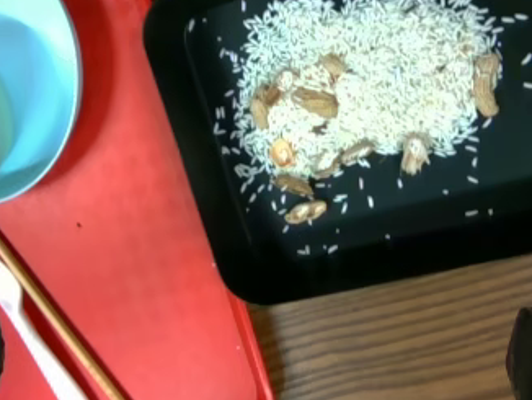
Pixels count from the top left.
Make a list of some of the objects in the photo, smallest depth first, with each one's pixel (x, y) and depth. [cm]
brown peanut: [485, 79], 28.8 cm
brown peanut: [333, 64], 30.5 cm
brown peanut: [415, 157], 30.6 cm
brown peanut: [320, 103], 30.8 cm
brown peanut: [363, 149], 31.3 cm
brown peanut: [289, 183], 32.3 cm
brown peanut: [283, 155], 32.4 cm
brown peanut: [302, 213], 32.8 cm

